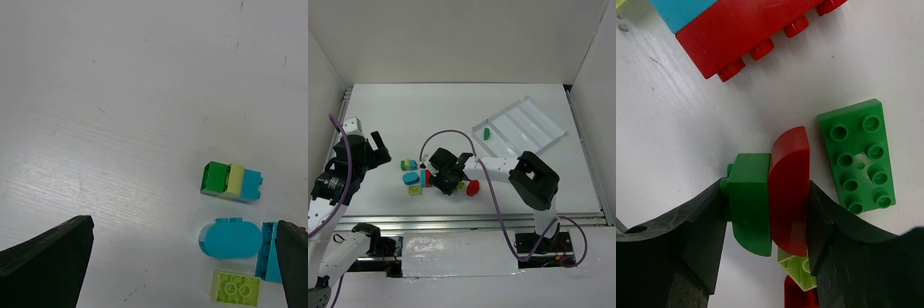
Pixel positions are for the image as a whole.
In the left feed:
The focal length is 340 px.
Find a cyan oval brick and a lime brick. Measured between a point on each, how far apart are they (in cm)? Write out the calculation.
Cyan oval brick: pixel (230, 238), depth ≈ 35.1 cm
Lime brick: pixel (236, 288), depth ≈ 35.9 cm
Difference across the image ≈ 5.5 cm
Depth difference = 35.9 - 35.1 = 0.8 cm
Straight-line distance = √(difference across the image² + depth difference²) = √(5.5² + 0.8²) = 5.6 cm
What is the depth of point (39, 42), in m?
0.368
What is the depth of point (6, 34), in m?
0.363
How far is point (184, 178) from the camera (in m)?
0.381
